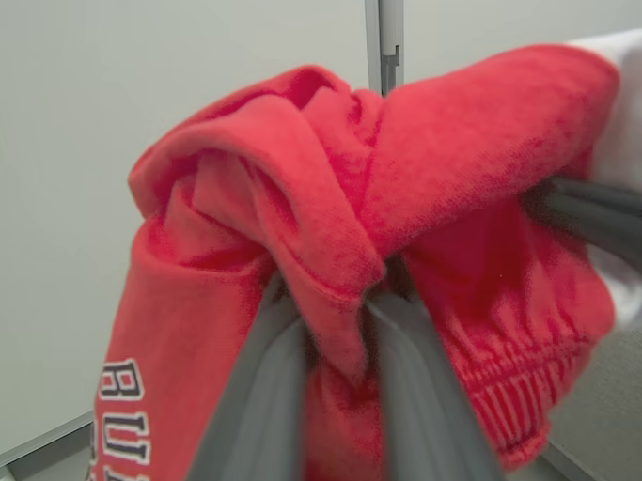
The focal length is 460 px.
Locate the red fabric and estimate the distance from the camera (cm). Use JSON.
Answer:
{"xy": [352, 188], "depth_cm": 8.1}

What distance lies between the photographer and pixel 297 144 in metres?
0.08

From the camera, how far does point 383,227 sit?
79 millimetres

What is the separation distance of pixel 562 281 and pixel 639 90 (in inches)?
1.67

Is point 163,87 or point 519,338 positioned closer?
point 519,338

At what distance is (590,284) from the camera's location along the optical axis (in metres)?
0.10

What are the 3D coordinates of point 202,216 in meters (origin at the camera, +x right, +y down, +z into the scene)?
(-0.026, -0.006, 0.105)

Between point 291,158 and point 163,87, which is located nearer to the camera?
point 291,158

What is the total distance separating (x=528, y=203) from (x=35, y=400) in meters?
0.76

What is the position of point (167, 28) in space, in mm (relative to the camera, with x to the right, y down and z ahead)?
(-188, -263, 562)

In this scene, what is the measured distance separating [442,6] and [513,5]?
19.2cm

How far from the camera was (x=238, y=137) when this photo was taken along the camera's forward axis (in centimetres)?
8.3

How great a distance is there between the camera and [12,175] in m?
0.55

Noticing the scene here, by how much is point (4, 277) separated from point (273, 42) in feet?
1.50

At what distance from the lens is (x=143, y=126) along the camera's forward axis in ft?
1.96

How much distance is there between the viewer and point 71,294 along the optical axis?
643 mm

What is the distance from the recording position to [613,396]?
43.4 centimetres

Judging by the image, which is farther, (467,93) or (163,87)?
(163,87)
